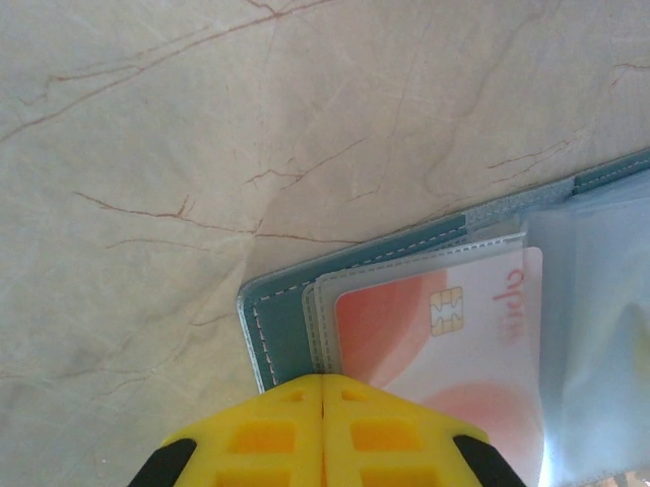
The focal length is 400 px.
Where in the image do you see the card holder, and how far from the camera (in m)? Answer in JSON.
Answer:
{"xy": [279, 325], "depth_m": 0.084}

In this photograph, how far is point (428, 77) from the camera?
3.44 inches

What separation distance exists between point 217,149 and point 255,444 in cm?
5.4

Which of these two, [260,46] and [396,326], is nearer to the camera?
[260,46]

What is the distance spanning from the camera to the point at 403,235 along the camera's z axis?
0.308 feet

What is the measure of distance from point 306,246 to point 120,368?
43 mm

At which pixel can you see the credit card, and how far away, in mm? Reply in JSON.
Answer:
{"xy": [427, 335], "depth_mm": 94}

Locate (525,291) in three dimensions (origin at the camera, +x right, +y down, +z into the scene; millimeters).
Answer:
(53, 12, 102)

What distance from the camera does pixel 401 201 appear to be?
0.304 ft

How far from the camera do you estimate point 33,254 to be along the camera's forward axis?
6.3cm

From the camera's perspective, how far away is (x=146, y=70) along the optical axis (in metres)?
0.06

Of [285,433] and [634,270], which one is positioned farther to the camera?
[634,270]

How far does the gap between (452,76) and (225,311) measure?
0.07m

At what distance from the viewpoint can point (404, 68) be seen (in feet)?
0.28

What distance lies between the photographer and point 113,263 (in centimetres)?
6.9

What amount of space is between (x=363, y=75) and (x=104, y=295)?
0.07m

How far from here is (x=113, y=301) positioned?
71mm

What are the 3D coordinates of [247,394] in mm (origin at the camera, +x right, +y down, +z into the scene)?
(-16, 33, 88)

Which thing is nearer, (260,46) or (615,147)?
(260,46)
